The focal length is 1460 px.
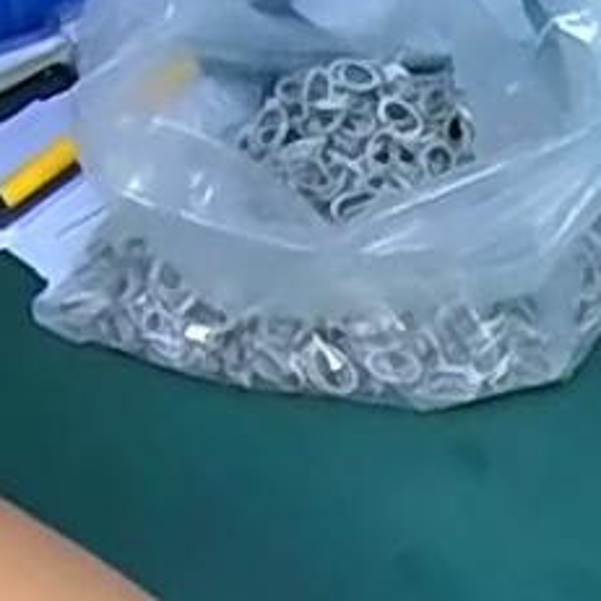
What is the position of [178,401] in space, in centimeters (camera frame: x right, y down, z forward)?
(-3.3, 2.7, 39.5)

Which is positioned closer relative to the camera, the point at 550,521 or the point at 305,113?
the point at 550,521

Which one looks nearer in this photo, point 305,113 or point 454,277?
point 454,277

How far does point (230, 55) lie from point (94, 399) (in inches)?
4.32

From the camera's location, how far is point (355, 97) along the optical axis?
422 mm

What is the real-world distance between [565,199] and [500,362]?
0.060 meters

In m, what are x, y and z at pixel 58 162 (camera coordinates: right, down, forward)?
(-0.074, -0.042, 0.443)

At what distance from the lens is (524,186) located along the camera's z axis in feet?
1.098

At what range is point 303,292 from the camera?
1.197ft

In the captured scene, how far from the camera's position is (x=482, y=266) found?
1.150 ft

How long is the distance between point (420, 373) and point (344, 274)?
54 mm

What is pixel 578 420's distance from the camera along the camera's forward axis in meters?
0.387

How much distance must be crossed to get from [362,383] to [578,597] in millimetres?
78

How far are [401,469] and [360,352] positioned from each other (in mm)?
33

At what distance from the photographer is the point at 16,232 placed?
43.3cm

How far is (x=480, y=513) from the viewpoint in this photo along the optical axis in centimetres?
37.0

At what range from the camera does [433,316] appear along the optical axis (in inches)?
15.10

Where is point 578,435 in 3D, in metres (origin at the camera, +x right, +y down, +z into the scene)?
(0.073, 0.035, 0.384)

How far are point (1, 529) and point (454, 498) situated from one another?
0.139m

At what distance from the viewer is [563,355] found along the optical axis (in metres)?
0.393
